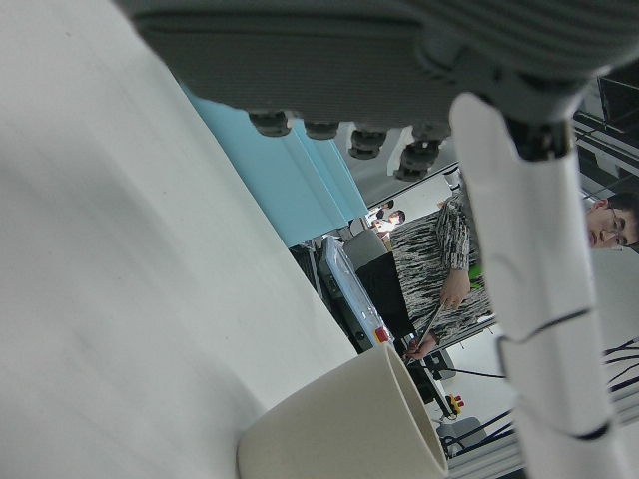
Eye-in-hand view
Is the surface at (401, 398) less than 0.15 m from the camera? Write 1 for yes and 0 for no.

0

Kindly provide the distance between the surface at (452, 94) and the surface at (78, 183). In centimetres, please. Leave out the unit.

23.1

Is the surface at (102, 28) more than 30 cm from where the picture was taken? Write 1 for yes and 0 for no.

1

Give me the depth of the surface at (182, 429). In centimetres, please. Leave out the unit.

23.5

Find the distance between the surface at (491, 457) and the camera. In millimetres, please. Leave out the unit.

837

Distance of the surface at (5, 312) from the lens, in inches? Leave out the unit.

6.8

